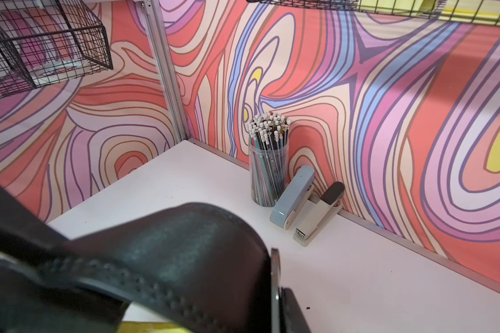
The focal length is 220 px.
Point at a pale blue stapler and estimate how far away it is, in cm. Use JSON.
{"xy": [288, 206], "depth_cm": 46.5}
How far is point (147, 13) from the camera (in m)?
0.556
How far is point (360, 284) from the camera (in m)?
0.401
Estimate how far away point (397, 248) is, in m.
0.452
